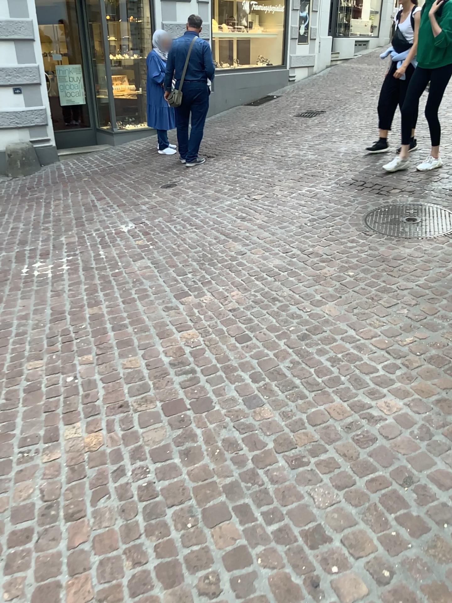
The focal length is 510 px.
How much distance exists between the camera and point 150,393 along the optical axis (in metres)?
2.38

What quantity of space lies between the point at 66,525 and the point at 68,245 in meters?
3.01

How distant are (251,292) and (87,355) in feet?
3.58

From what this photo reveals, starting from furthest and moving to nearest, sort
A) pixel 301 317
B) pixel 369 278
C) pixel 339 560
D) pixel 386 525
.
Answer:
pixel 369 278, pixel 301 317, pixel 386 525, pixel 339 560

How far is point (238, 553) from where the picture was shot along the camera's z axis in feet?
5.25

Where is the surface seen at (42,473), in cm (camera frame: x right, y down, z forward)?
(-72, 70, 200)

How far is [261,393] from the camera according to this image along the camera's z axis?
2.31m

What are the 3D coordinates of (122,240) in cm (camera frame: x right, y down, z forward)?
(-88, -47, 431)

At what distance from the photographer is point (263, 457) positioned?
196cm

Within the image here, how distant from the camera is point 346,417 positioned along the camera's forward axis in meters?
2.13

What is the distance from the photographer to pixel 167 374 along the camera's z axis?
250cm

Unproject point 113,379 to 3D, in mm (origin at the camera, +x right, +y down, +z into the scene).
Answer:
(-554, 417, 2498)

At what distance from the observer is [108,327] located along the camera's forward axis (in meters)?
2.97

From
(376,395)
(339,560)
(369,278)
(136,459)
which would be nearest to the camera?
(339,560)

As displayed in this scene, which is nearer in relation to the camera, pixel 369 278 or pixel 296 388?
pixel 296 388

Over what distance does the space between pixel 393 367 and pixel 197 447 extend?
3.32 feet

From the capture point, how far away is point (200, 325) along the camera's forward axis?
290cm

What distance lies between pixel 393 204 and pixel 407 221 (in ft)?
1.29

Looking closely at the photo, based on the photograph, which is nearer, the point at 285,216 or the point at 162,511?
the point at 162,511

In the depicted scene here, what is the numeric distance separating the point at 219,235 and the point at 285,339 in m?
1.68

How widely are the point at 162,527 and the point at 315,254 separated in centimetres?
238

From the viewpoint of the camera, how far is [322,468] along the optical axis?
6.19ft

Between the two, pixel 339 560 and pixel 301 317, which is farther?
pixel 301 317
